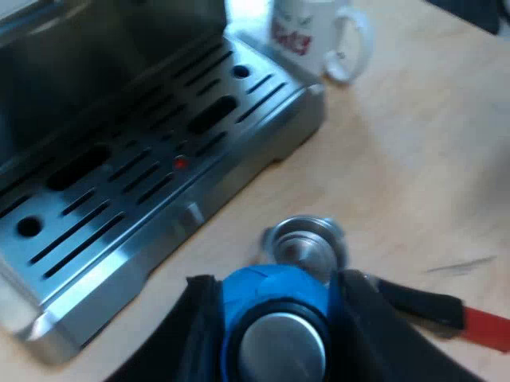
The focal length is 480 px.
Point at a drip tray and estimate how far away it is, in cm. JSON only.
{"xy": [101, 200], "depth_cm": 35.8}
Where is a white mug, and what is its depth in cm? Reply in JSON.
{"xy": [307, 27], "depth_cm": 47.0}
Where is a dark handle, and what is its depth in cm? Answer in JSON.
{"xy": [443, 309], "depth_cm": 35.8}
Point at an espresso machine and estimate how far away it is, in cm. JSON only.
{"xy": [144, 111], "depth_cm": 41.0}
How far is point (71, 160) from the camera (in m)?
0.378
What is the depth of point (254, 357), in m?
0.096
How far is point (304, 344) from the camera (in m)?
0.098
